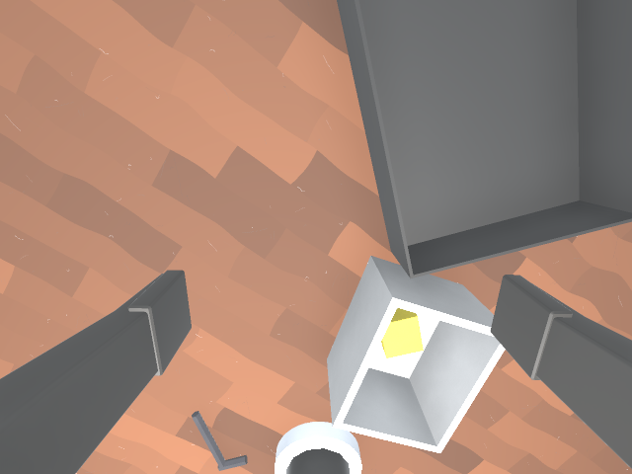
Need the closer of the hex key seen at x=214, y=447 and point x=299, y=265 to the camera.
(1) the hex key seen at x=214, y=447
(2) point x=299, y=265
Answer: (2) point x=299, y=265
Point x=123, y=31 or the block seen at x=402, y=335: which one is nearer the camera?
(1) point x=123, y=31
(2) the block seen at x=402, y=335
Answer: (1) point x=123, y=31
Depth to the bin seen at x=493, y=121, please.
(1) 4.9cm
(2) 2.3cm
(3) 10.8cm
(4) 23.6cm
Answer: (4) 23.6cm
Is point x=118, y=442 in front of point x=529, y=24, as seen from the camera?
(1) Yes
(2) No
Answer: (2) No
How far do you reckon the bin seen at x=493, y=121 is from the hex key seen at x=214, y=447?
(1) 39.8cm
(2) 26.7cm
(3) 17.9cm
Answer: (1) 39.8cm
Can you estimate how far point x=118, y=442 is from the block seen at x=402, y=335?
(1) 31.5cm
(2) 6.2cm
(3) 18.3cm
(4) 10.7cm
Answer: (1) 31.5cm
